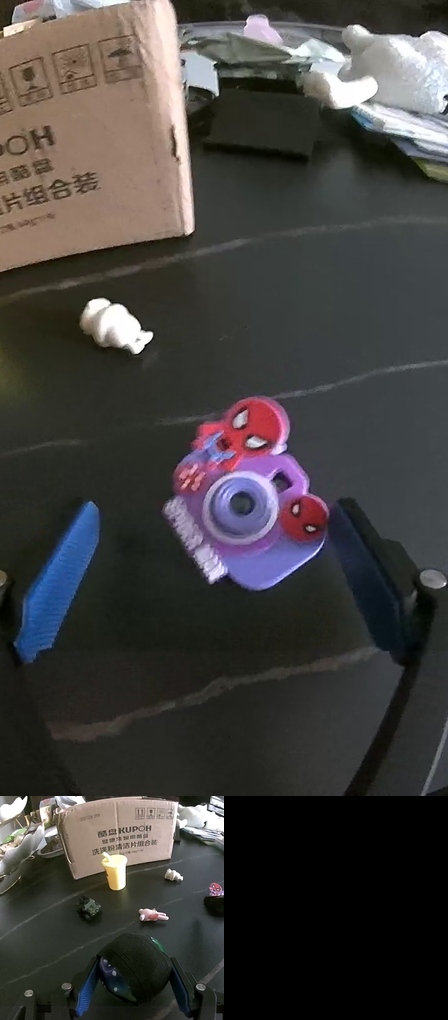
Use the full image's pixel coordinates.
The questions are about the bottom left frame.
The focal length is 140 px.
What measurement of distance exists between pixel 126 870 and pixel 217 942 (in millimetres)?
222

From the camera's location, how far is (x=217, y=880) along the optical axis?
23.8 cm

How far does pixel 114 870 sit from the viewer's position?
0.210m

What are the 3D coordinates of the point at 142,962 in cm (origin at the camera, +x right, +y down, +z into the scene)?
(2.0, 3.6, 8.4)

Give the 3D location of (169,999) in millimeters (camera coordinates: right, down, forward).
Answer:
(61, 102, 117)

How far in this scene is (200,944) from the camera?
0.153m

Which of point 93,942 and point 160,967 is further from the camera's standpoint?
point 93,942

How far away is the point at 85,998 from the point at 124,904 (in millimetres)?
164

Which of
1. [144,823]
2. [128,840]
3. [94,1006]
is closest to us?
[94,1006]

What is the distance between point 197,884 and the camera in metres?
0.233

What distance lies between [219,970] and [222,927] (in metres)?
0.077

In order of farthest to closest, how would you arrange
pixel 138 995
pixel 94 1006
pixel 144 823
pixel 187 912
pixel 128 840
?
pixel 128 840 → pixel 144 823 → pixel 187 912 → pixel 94 1006 → pixel 138 995

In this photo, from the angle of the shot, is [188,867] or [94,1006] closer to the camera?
[94,1006]

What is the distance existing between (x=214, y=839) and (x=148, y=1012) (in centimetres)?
59.6

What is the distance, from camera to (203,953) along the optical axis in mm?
144

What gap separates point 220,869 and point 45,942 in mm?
421

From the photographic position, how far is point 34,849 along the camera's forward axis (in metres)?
0.353

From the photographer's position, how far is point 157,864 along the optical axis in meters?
0.290

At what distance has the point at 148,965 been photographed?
0.270ft

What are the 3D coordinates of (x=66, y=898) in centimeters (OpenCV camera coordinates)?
(-8.9, -2.1, 25.6)

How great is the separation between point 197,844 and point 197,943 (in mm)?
389

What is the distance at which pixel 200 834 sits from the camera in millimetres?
386

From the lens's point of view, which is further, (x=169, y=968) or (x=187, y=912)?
(x=187, y=912)
